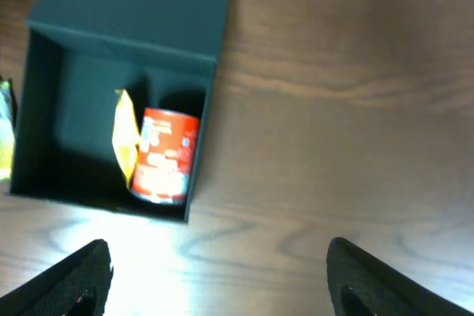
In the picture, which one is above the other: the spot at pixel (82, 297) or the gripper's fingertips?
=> the gripper's fingertips
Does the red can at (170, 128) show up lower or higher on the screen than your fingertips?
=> higher
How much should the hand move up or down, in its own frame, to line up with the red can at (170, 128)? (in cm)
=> down: 3.5 cm
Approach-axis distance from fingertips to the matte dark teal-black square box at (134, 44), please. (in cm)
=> 24.6 cm
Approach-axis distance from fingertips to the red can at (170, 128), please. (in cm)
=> 23.0 cm
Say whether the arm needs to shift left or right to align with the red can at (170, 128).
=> left
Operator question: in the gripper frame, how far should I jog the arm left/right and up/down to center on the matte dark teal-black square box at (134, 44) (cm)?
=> left: 8.4 cm, up: 5.2 cm
